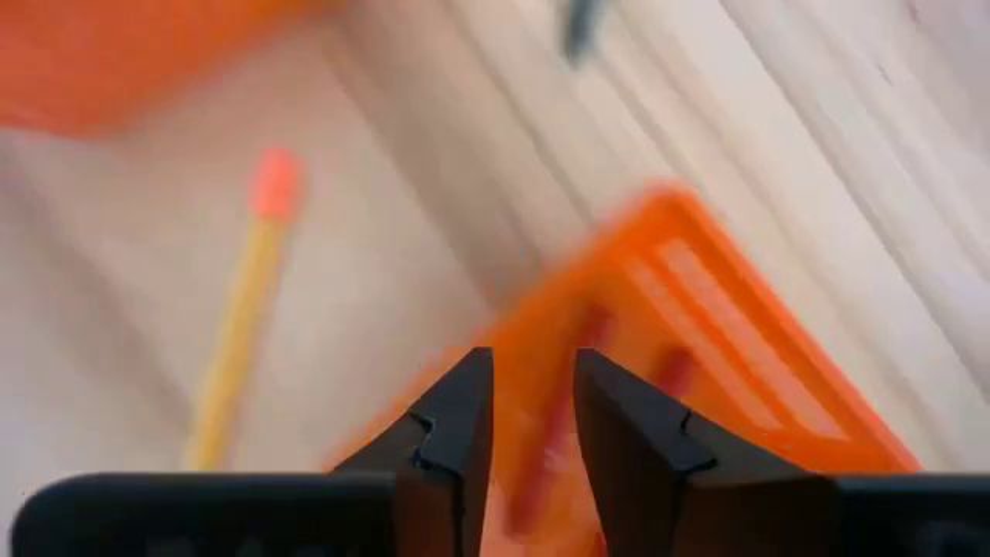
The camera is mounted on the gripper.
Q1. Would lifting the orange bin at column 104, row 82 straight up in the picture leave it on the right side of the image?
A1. no

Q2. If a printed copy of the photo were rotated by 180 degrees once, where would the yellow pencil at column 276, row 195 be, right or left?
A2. right

